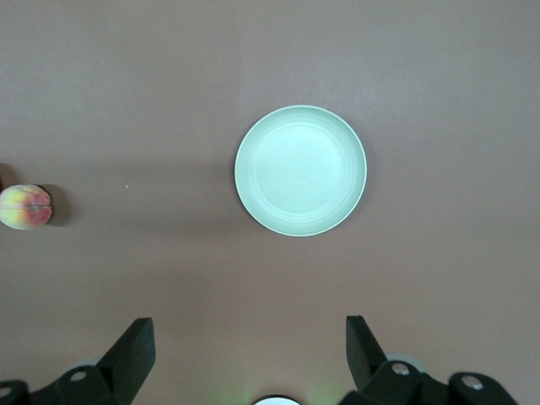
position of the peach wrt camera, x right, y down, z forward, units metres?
(-0.414, 0.001, 0.543)
